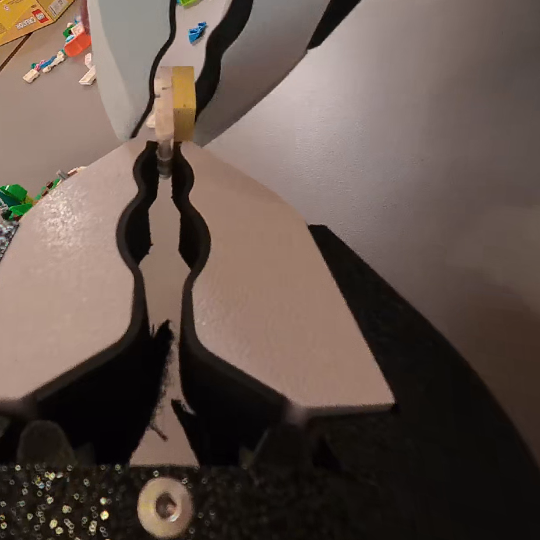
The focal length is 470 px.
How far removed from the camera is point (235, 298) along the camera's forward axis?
8.2 cm

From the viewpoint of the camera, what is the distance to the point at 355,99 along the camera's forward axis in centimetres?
22.3

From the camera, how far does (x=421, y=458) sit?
6.9 cm

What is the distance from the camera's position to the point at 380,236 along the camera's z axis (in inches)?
7.07

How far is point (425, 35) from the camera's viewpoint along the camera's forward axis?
0.749 feet

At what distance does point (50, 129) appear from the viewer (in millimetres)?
358

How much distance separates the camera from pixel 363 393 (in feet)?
0.241

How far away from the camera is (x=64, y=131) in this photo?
1.128ft
